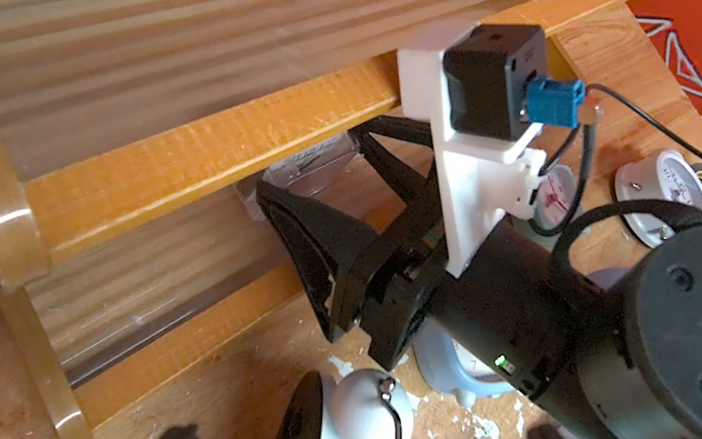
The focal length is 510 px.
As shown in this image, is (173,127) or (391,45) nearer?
(173,127)

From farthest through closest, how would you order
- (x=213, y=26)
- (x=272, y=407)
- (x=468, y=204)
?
(x=272, y=407)
(x=468, y=204)
(x=213, y=26)

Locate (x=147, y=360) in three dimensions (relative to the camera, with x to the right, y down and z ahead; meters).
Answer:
(-0.098, 0.062, 0.255)

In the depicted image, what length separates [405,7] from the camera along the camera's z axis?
0.23 m

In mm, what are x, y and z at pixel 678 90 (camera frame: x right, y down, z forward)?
(440, -164, 671)

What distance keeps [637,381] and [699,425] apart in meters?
0.02

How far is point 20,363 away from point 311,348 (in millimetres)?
149

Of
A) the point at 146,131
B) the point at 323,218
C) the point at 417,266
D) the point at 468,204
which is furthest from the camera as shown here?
the point at 323,218

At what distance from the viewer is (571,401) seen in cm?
21.6

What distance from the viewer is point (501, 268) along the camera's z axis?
0.23 meters

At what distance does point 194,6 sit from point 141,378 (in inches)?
6.50

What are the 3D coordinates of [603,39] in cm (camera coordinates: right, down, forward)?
(31.6, -21.3, 61.9)

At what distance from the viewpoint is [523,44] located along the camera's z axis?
0.557 feet

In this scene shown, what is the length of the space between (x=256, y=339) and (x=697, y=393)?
0.22m

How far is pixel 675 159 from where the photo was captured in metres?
0.50

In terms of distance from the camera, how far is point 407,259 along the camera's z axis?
0.783 feet

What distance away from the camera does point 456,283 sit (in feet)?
0.75

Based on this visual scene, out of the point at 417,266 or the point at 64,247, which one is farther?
the point at 417,266

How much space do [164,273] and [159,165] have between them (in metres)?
0.16

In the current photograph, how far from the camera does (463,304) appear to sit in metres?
0.23

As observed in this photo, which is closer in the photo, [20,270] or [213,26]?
[20,270]

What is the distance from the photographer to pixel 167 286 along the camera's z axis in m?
0.29
